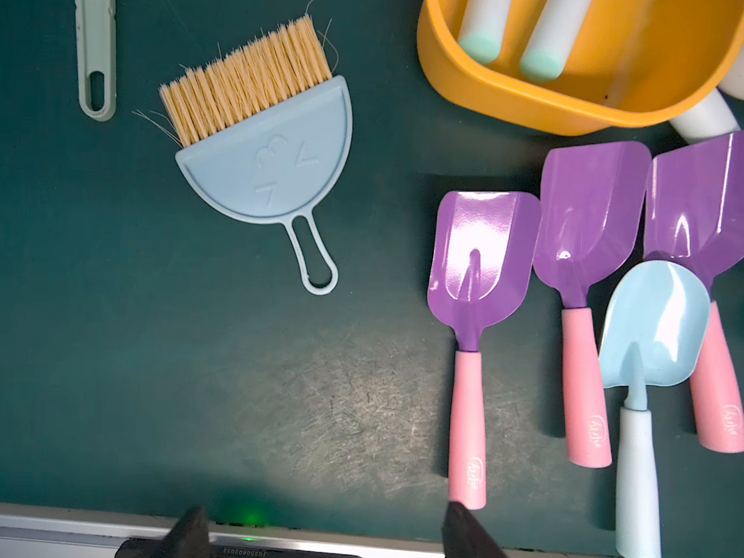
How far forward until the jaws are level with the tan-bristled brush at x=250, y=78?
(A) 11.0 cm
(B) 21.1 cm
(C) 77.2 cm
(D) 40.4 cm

(B)

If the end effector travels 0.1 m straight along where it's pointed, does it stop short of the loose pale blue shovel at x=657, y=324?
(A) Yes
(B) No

(A)

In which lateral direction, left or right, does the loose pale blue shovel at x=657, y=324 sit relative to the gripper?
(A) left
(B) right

(B)

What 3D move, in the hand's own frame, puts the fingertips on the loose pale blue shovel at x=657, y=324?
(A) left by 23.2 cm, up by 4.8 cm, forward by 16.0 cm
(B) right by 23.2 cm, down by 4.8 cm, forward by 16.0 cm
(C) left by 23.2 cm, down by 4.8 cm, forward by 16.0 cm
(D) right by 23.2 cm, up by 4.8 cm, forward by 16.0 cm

(B)

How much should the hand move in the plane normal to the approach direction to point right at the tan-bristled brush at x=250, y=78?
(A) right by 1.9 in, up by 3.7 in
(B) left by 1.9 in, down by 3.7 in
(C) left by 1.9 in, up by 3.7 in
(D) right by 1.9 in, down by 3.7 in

(C)

